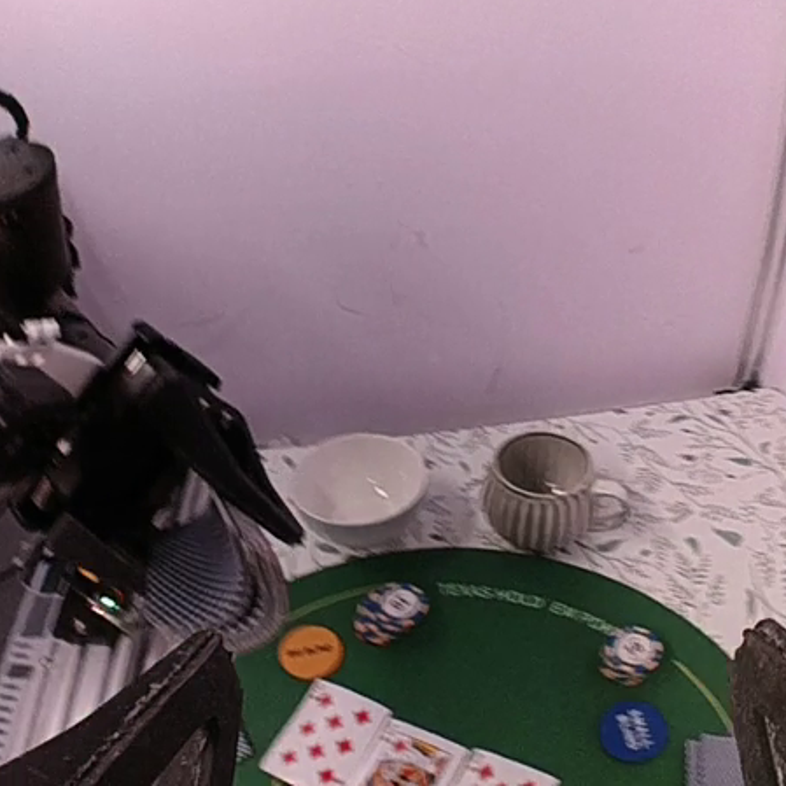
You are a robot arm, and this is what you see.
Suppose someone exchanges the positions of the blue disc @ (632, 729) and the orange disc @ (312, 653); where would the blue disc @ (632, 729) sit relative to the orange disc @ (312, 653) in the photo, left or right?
left
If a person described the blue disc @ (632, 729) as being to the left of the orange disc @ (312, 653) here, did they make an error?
yes
